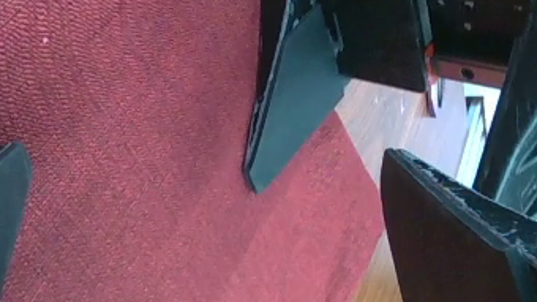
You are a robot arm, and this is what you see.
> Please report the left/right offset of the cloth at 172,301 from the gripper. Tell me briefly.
For the cloth at 172,301: 1.3 cm left.
